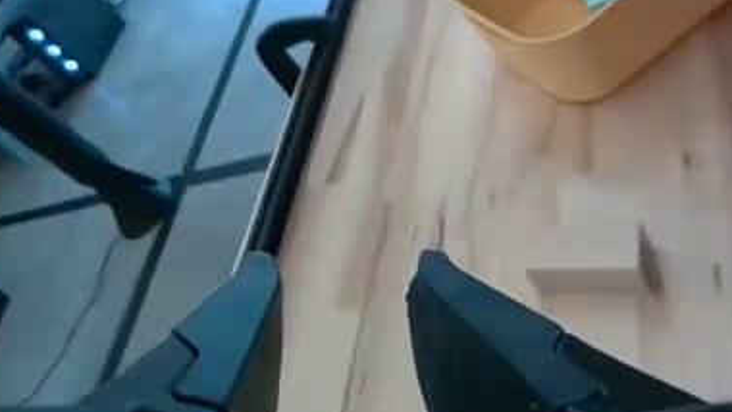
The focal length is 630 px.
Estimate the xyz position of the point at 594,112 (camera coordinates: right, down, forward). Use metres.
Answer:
(0.153, -0.064, 0.443)

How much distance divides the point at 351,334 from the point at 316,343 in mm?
28

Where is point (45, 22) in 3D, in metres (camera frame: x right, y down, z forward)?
(-1.708, -0.980, 3.088)

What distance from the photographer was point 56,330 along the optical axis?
7.183ft

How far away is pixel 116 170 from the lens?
6.874ft

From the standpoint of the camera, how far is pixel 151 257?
7.006 ft

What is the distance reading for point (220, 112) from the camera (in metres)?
2.44

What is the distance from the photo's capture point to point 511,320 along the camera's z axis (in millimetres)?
81

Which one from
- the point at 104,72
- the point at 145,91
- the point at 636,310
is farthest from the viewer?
the point at 104,72

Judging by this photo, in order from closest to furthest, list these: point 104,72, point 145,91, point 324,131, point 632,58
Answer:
point 632,58 → point 324,131 → point 145,91 → point 104,72

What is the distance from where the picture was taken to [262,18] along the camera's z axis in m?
2.70

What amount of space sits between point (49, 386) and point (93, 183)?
0.71m

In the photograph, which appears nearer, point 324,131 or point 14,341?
point 324,131

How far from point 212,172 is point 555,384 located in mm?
2254

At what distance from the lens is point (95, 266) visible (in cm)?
228.9

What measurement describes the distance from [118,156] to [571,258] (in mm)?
2641

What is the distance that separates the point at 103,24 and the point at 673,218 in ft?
11.91

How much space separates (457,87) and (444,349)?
0.45 meters

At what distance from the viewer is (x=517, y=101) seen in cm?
48.4

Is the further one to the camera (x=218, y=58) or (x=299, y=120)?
(x=218, y=58)

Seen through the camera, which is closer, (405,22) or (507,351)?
(507,351)

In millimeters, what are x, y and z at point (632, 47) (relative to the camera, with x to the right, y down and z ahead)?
(167, -101, 413)

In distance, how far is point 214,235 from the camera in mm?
2029
